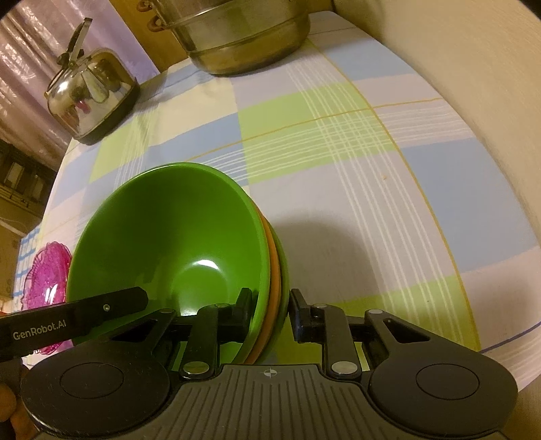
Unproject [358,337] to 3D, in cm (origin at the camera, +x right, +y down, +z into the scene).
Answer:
(3.4, 4.1, 8.7)

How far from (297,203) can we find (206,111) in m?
0.254

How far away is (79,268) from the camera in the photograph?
0.459 ft

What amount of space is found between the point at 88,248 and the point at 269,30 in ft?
1.331

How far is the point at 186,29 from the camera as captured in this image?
0.315 meters

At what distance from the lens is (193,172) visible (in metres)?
0.145

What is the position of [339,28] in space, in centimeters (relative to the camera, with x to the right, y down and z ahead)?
(15.2, -43.7, 39.8)

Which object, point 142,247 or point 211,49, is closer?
point 142,247

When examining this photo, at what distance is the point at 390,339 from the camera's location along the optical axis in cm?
6.6

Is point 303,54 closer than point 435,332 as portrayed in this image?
No

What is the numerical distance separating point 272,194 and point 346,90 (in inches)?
7.84

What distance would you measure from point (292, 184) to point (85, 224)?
1.243ft

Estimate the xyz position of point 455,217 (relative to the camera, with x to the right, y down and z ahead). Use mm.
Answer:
(184, -14, 199)

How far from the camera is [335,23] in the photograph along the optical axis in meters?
0.413

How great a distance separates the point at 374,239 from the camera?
0.720 ft

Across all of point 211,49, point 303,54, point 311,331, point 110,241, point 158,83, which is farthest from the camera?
point 158,83

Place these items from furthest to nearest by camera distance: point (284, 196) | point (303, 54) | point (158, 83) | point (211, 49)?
point (158, 83) > point (303, 54) > point (211, 49) > point (284, 196)

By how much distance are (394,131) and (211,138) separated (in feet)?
0.827

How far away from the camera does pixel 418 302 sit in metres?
0.184

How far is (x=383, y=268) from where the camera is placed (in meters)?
0.206

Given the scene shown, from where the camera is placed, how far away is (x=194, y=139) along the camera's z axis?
1.186 feet

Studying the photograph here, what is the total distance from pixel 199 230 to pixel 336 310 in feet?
0.400
